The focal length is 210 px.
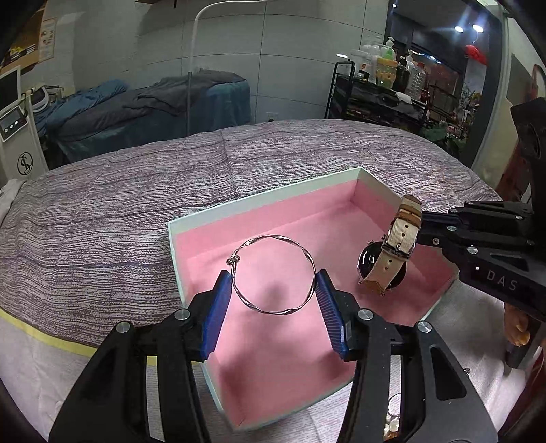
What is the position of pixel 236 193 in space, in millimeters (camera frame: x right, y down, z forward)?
(-43, -32, 247)

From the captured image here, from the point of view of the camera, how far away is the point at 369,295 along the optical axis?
15.5cm

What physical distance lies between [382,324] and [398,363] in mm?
96

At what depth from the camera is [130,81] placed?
3.897ft

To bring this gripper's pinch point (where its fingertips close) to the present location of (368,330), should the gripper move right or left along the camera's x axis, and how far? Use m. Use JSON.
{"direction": "right", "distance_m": 0.036}

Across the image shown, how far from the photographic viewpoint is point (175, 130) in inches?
28.78

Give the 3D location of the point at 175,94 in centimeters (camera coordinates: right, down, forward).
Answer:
(-37.0, -48.1, 63.9)

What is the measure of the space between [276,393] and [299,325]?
5.5 centimetres

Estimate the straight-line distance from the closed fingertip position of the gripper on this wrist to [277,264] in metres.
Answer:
0.05

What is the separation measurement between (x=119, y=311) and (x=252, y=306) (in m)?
0.12

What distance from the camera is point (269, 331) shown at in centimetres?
13.7

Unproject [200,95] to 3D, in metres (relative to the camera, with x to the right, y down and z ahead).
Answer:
(-0.281, -0.488, 0.682)

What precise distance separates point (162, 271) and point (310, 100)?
133.9 centimetres

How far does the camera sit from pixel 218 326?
86 millimetres

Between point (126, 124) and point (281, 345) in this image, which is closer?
point (281, 345)

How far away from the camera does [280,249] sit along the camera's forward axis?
0.623 feet

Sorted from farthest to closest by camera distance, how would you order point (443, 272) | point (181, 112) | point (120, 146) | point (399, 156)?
1. point (120, 146)
2. point (181, 112)
3. point (399, 156)
4. point (443, 272)

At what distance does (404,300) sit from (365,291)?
3.9 centimetres

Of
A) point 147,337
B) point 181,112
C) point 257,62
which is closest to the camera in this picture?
point 147,337

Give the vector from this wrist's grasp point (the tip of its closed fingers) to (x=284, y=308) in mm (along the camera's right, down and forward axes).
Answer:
(10, 34, 20)

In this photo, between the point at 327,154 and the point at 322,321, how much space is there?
248 millimetres

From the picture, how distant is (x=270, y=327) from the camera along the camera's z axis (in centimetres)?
13.9

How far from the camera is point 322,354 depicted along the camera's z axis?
0.12 m

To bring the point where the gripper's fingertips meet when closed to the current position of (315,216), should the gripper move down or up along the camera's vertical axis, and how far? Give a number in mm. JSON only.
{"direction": "up", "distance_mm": 38}

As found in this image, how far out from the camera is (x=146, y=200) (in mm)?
235

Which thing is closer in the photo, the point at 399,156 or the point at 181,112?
the point at 399,156

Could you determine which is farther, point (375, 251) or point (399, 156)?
point (399, 156)
